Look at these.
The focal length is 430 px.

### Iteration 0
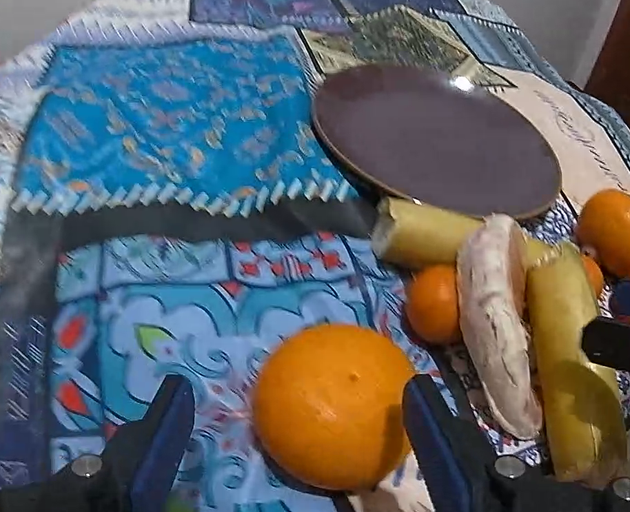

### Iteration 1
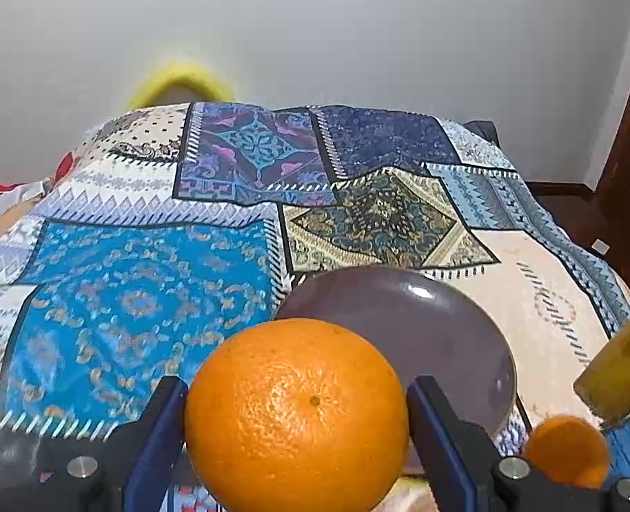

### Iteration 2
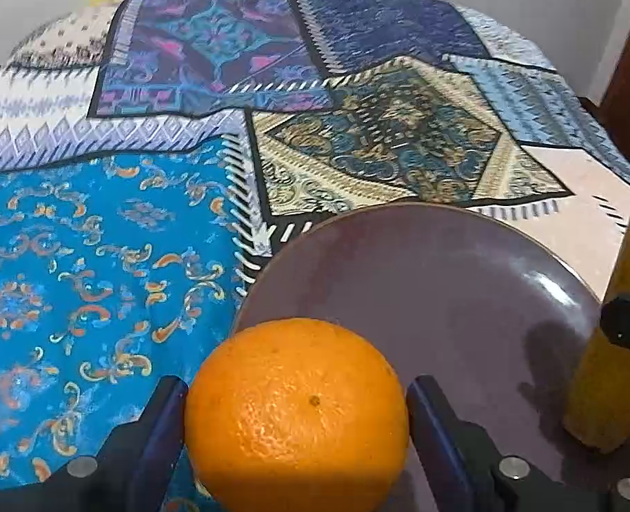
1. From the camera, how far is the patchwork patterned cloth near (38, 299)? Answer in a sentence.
The camera depth at the patchwork patterned cloth near (38, 299) is 17.2 centimeters.
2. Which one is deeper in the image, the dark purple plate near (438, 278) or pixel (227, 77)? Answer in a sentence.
Between pixel (227, 77) and the dark purple plate near (438, 278), the more distant from the lens is pixel (227, 77).
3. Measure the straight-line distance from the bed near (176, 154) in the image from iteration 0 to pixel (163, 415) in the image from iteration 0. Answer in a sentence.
The 3D distance between the bed near (176, 154) in the image from iteration 0 and pixel (163, 415) in the image from iteration 0 comes to 19.8 centimeters.
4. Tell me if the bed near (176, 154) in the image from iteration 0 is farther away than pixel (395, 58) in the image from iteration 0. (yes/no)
No.
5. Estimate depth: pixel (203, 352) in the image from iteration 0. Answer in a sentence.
Relative to the camera, pixel (203, 352) in the image from iteration 0 sits at a depth of 17.0 centimeters.
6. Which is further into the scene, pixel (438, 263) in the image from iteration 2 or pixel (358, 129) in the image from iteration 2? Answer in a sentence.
In terms of distance to the camera, between pixel (438, 263) in the image from iteration 2 and pixel (358, 129) in the image from iteration 2 the larger belongs to pixel (358, 129) in the image from iteration 2.
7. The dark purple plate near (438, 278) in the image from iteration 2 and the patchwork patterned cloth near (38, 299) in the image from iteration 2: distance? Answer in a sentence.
The distance from the dark purple plate near (438, 278) in the image from iteration 2 to the patchwork patterned cloth near (38, 299) in the image from iteration 2 is 19.6 centimeters.
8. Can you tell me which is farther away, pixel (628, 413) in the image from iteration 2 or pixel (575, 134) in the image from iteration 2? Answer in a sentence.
Between pixel (628, 413) in the image from iteration 2 and pixel (575, 134) in the image from iteration 2, the one lying at greater depth is pixel (575, 134) in the image from iteration 2.
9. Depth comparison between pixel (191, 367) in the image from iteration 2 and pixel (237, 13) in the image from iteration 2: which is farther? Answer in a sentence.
Of pixel (191, 367) in the image from iteration 2 and pixel (237, 13) in the image from iteration 2, the one farther from the camera is pixel (237, 13) in the image from iteration 2.
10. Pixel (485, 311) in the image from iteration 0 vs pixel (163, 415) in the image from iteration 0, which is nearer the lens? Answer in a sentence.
In the depth comparison of pixel (485, 311) in the image from iteration 0 and pixel (163, 415) in the image from iteration 0, the closer one is pixel (163, 415) in the image from iteration 0.
